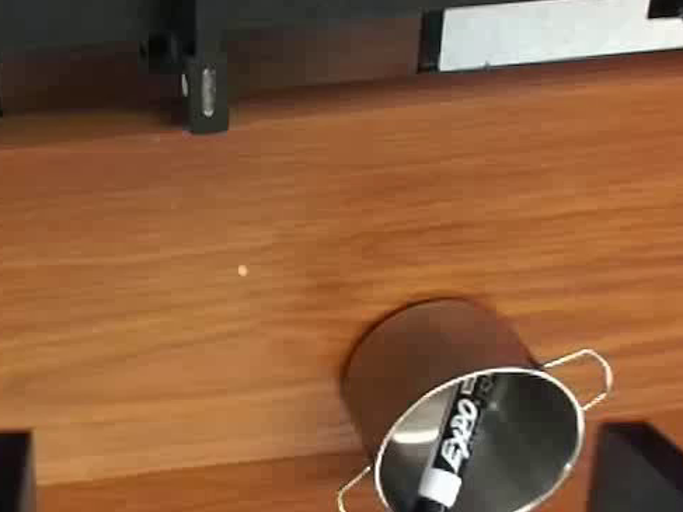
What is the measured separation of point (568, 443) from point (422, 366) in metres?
0.085

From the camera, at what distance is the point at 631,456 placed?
0.523 ft

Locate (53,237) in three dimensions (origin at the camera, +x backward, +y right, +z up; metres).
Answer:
(-0.456, -0.130, 0.009)

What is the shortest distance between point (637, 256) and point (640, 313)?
35 millimetres

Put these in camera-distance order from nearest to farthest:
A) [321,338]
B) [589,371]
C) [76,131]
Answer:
[76,131] → [321,338] → [589,371]

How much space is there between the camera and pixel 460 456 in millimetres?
504

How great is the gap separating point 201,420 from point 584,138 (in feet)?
0.743

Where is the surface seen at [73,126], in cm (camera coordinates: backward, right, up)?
(-44.5, -11.7, 5.7)

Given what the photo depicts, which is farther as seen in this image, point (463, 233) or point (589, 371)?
point (589, 371)

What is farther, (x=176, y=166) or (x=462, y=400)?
(x=462, y=400)

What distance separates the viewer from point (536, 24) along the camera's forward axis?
129.4cm

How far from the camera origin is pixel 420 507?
49.5cm

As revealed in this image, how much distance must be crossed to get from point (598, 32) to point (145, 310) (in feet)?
3.131

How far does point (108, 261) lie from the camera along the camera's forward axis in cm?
46.8

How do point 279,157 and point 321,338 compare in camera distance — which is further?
point 321,338

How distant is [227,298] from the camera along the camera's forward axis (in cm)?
49.4

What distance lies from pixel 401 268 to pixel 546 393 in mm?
92

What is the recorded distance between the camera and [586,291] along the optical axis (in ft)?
1.804

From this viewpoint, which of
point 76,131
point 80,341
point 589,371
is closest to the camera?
point 76,131

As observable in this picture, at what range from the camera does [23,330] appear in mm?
472

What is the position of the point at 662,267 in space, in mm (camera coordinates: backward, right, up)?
(-556, 156, -7)

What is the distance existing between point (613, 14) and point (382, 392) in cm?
93.1

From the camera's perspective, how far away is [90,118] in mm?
448
